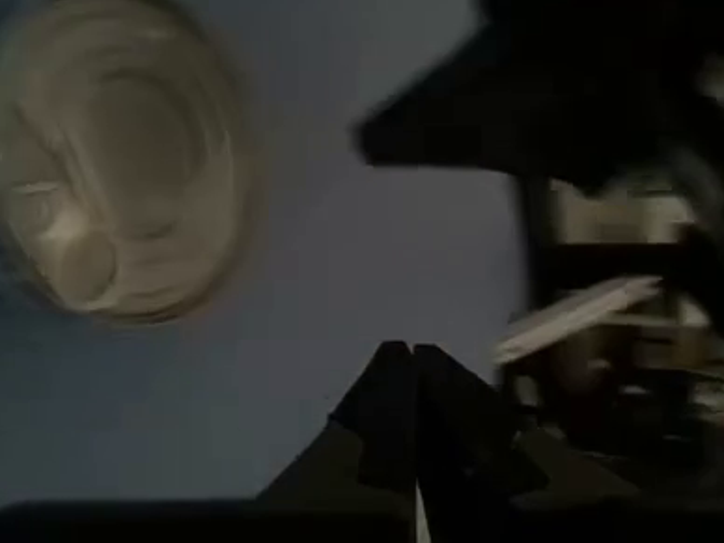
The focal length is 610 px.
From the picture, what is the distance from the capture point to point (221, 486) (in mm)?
230

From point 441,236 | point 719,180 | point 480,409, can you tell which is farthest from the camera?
point 441,236

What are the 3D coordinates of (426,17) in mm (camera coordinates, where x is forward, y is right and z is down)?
(365, 39, -155)

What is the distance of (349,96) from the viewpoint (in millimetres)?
294

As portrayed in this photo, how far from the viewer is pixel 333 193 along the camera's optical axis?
0.938 ft

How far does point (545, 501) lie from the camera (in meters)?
0.054

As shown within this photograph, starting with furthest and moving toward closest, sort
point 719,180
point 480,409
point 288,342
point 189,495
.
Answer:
1. point 288,342
2. point 189,495
3. point 719,180
4. point 480,409

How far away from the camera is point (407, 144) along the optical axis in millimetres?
181

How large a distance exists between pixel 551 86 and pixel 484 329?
12.56 inches

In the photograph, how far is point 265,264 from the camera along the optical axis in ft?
0.808

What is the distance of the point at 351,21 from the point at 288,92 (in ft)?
0.217

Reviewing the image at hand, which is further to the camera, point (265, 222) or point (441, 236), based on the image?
point (441, 236)

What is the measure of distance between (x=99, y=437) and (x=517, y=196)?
433 millimetres

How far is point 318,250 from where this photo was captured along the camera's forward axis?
277mm

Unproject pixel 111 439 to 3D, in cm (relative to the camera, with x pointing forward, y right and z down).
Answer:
(18.7, -7.8, 5.2)

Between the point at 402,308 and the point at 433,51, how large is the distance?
0.531ft

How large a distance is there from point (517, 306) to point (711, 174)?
0.398 meters

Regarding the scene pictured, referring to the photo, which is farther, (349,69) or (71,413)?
(349,69)

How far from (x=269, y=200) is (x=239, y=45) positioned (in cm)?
6.0

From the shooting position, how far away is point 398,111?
0.180m

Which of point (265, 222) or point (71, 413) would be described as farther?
point (265, 222)

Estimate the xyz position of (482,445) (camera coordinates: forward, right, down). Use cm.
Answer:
(6.8, 1.3, 1.9)

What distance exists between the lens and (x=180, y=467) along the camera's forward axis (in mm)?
212
